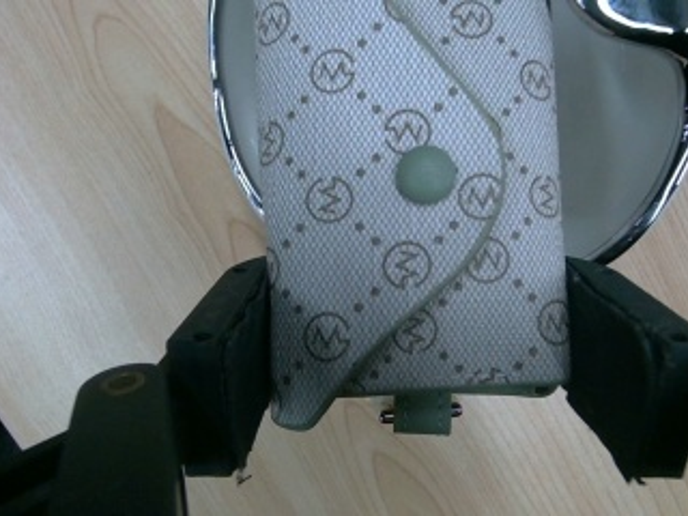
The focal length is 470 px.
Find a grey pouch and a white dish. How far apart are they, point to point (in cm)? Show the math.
Grey pouch: at (407, 194), depth: about 8.2 cm
White dish: at (678, 65), depth: about 10.0 cm
Gap in the image plane: about 6.7 cm
Depth gap = 10.0 - 8.2 = 1.8 cm
Total distance = sqrt(gap in the image plane^2 + depth gap^2) = sqrt(6.7^2 + 1.8^2) = 6.9 cm
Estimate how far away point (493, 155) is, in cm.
8.2
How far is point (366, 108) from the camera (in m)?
0.082
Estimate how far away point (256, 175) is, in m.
0.137
